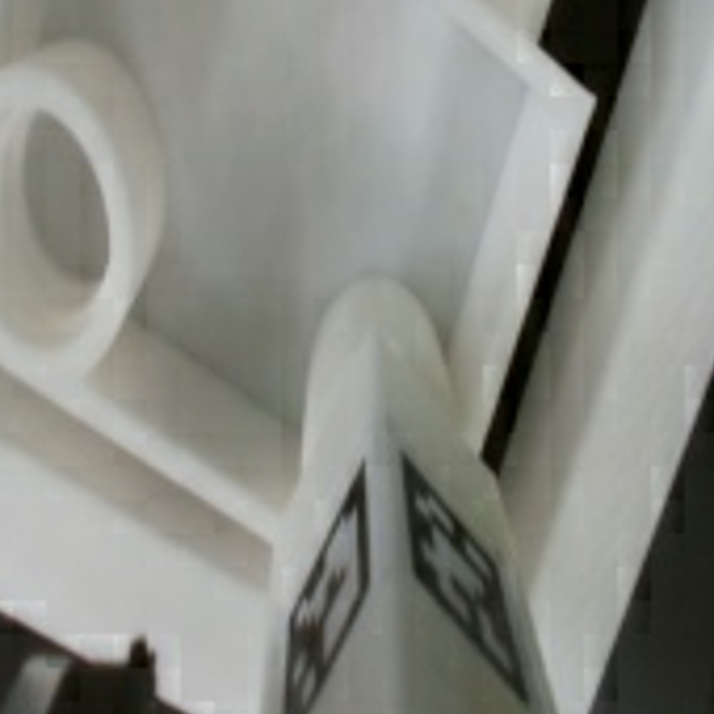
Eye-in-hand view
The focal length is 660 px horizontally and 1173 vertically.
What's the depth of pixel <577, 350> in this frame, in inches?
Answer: around 5.5 in
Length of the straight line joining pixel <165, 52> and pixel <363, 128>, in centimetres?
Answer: around 4.2 cm
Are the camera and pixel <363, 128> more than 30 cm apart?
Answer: no
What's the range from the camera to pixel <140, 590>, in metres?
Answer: around 0.132 m
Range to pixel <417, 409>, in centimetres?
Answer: around 11.4 cm
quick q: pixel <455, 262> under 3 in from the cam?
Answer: no
